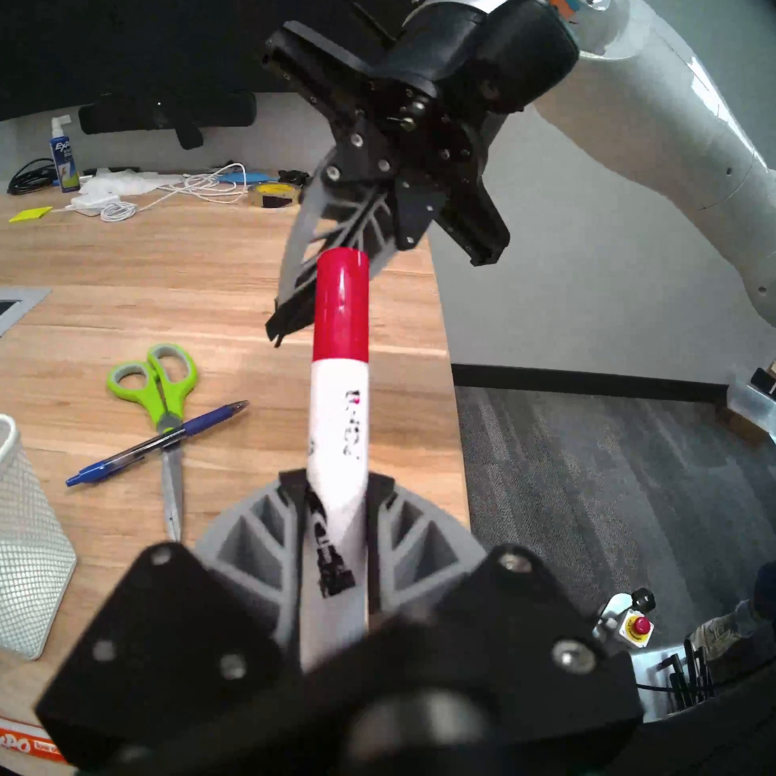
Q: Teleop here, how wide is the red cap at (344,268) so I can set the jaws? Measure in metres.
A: 0.016 metres
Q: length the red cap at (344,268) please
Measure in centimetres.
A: 3.6 centimetres
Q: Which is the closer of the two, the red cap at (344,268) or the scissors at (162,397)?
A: The red cap
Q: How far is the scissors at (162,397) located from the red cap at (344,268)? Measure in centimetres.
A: 26.3 centimetres
